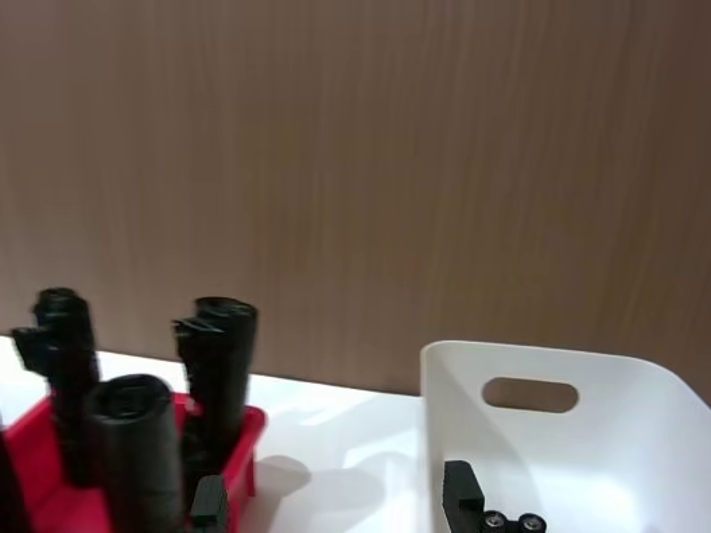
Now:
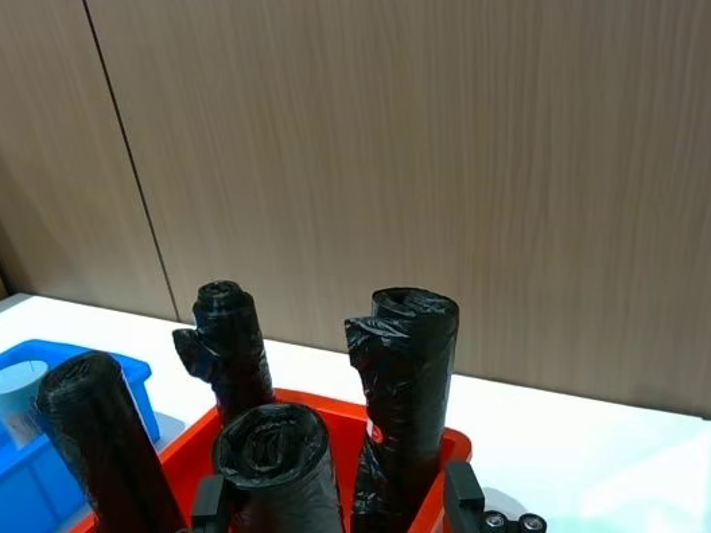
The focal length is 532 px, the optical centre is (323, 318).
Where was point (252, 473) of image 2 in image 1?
[119, 416]
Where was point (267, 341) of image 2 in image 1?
hidden
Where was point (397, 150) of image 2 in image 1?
[209, 186]
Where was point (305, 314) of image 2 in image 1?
[118, 322]
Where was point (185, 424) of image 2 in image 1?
out of view
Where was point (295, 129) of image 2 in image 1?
[118, 157]
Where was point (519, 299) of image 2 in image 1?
[302, 311]
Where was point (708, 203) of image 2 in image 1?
[423, 248]
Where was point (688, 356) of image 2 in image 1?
[415, 353]
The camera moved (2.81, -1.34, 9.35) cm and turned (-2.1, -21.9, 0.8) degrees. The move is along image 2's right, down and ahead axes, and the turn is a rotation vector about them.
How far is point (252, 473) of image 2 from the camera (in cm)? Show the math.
Same point in image 1: (119, 416)
Lens distortion: small
Corrected for the turn = (119, 416) rotated by (2.1, 21.9, -0.8) degrees = (333, 391)
Disparity in y = 391 - 473 = -82 px
Pixels from centre = 391 - 318 = 73 px
Depth = (focal length * move down - pixels from centre * move ahead) / disparity = (532 * (-1.34) - 73 * 9.35) / (-82) = (-712.88 - 682.55) / (-82) = -1395.43 / (-82) = 17.0 cm
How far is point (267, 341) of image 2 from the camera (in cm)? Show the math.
Same point in image 1: hidden, so can't triangulate
Estimated depth: about 61.7 cm
